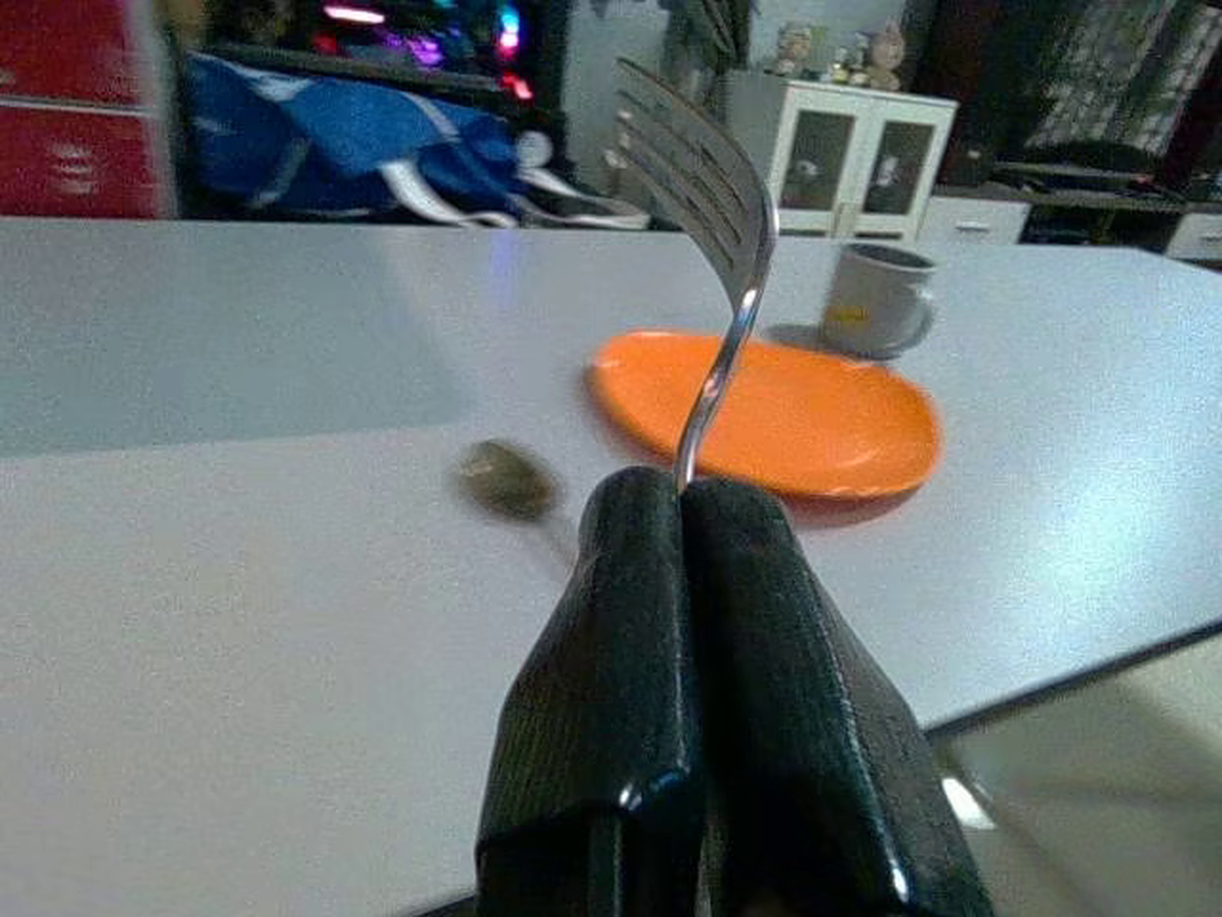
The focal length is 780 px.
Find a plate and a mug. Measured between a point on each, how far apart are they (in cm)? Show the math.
Plate: at (875, 428), depth ≈ 50.3 cm
Mug: at (881, 300), depth ≈ 61.9 cm
Difference across the image ≈ 11.5 cm
Depth difference = 61.9 - 50.3 = 11.6 cm
Distance = √(difference across the image² + depth difference²) = √(11.5² + 11.6²) = 16.3 cm
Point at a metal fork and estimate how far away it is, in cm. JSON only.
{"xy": [680, 153], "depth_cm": 13.4}
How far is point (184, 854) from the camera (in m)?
0.211
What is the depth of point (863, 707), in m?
0.062
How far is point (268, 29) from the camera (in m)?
1.185
